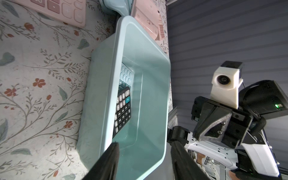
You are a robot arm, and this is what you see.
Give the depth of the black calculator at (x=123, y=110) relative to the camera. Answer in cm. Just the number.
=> 31.1
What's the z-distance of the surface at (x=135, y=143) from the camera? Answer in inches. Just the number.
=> 13.4
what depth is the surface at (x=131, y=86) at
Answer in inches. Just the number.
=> 14.5
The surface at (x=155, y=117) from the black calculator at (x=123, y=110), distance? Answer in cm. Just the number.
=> 10.5
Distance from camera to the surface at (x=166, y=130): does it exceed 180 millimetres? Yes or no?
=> yes
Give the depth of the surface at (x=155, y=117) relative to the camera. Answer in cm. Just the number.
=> 32.7
